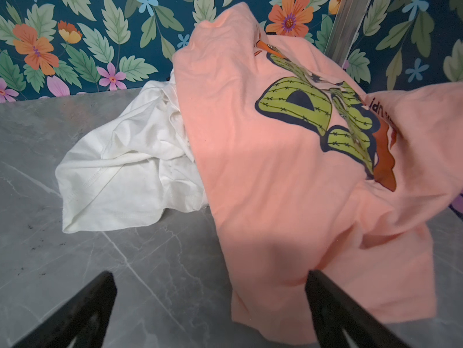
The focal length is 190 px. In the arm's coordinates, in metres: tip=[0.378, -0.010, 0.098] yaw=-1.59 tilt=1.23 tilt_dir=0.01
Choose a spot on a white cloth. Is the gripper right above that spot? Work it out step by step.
White cloth: pixel (126, 174)
Where the gripper would land: (217, 314)
Error right in the picture ≈ -0.112 m
Error up in the picture ≈ 0.140 m
Picture right, in the arm's axes = (cos(yaw), sin(yaw)) = (cos(-1.59), sin(-1.59)) = (-0.019, -1.000)
Picture up, in the arm's axes = (-sin(yaw), cos(yaw)) = (1.000, -0.019)
Move = error right * picture right + error up * picture up = -0.112 * (-0.019, -1.000) + 0.140 * (1.000, -0.019) = (0.142, 0.109) m
New position = tip + move = (0.378, -0.010) + (0.142, 0.109) = (0.520, 0.099) m
Distance to move = sqrt(0.142^2 + 0.109^2) = 0.179 m
Lined up (within 0.02 m)? 0.179 >= 0.02, so no
